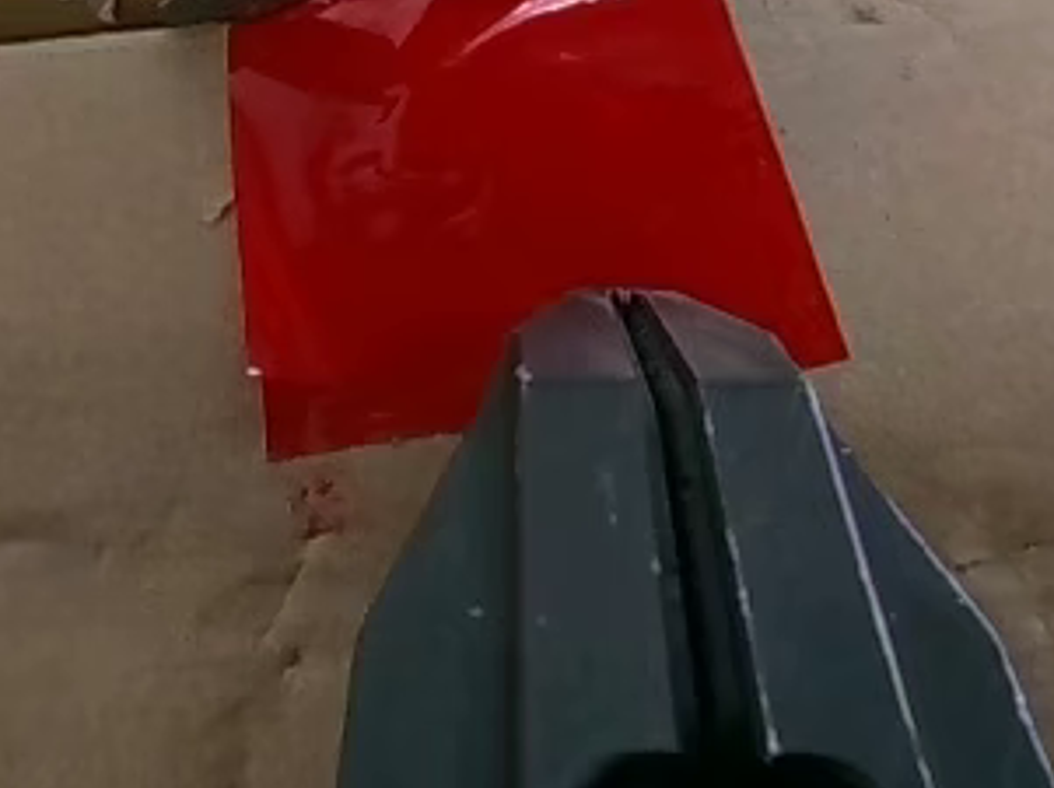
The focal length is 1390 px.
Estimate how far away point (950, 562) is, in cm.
9.7
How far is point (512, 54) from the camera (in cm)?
12.2
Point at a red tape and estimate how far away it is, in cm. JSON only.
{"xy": [498, 127], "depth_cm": 11.7}
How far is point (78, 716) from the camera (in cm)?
8.8
